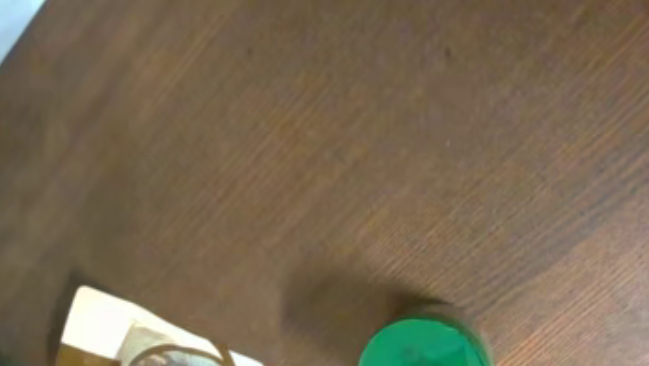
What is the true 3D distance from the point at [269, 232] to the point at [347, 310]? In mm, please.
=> Approximately 76 mm.
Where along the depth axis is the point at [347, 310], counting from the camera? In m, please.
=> The point at [347, 310] sits about 0.403 m away.
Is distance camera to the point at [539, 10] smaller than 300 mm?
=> No.
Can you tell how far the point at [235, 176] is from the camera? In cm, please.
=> I'd say 43.3 cm.
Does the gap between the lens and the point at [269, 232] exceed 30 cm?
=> Yes.
